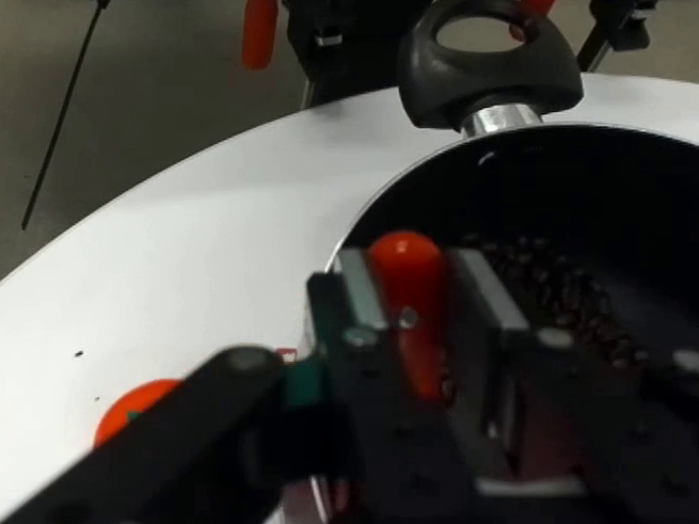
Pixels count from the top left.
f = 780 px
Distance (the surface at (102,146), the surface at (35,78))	7.3 inches
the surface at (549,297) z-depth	15.3 inches
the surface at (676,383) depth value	4.9 inches
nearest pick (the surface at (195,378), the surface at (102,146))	The surface at (195,378)
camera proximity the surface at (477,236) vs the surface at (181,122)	The surface at (477,236)
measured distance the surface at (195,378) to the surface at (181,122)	48.6 inches
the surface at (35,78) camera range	50.4 inches
